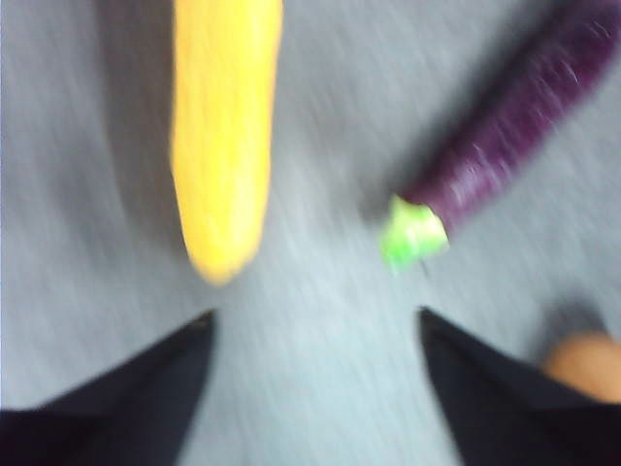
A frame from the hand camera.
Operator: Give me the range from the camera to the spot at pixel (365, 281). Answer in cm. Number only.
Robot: 22.6
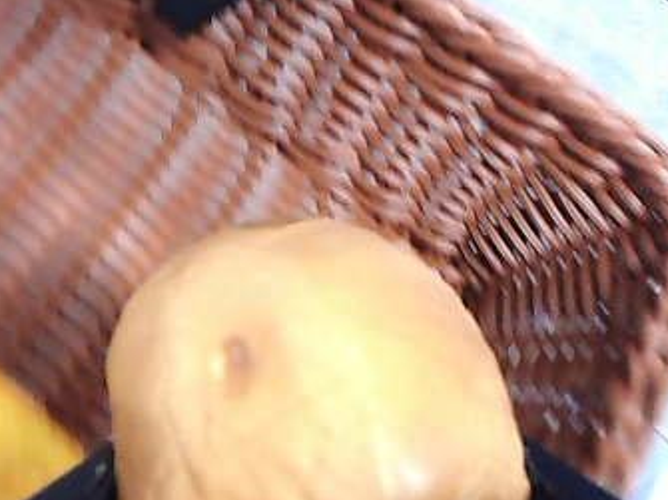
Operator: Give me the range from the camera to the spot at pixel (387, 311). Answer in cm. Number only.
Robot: 12.4
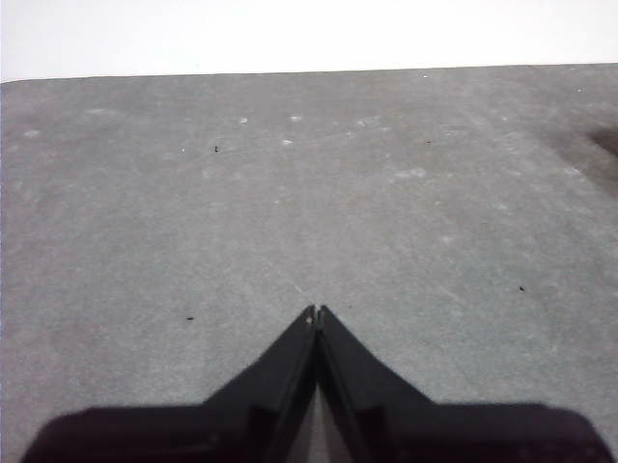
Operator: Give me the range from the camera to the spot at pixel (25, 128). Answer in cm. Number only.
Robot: 49.9
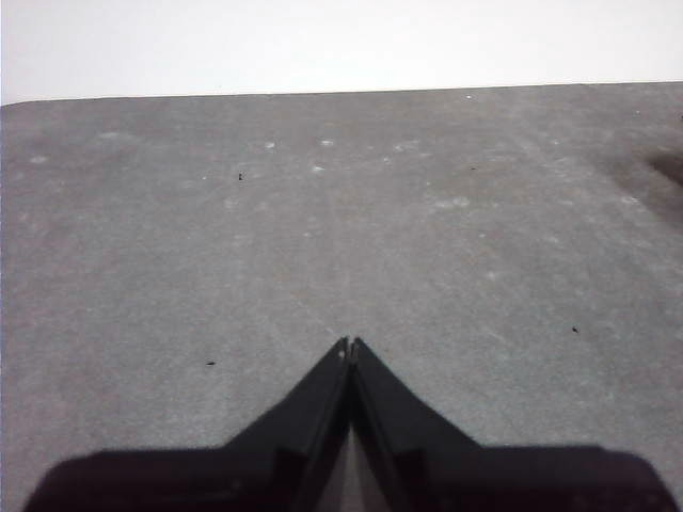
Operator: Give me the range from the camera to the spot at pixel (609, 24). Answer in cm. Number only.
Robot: 70.7
